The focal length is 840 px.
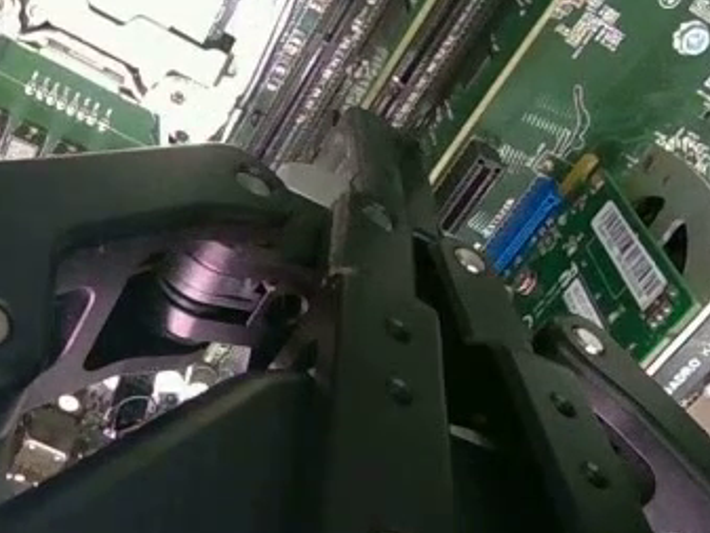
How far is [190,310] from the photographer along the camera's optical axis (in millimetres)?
113

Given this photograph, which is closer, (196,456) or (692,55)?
(196,456)

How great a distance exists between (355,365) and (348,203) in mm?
45

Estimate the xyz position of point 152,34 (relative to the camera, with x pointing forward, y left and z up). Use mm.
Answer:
(186, 46, 53)

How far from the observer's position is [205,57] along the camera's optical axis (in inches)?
7.46

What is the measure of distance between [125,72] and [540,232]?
10.6cm

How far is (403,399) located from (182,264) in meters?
0.039

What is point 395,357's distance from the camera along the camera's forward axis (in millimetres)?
94

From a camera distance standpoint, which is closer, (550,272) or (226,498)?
(226,498)

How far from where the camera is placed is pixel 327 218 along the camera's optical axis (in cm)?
13.1

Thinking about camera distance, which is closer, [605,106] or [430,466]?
[430,466]

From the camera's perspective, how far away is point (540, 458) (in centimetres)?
8.9

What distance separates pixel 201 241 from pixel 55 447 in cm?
15.7

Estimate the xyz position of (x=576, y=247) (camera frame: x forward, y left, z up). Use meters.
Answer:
(0.189, -0.049, 0.004)

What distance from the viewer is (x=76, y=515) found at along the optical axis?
65mm

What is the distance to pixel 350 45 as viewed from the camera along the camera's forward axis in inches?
7.57

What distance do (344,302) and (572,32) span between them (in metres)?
0.122

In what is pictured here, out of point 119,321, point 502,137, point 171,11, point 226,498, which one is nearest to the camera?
point 226,498

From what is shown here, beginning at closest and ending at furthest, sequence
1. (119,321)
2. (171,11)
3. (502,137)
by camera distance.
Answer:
(119,321)
(171,11)
(502,137)

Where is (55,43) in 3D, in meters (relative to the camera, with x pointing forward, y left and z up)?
(0.189, 0.070, 0.052)

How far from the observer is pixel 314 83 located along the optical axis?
0.197 m

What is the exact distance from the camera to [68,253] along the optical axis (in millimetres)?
88
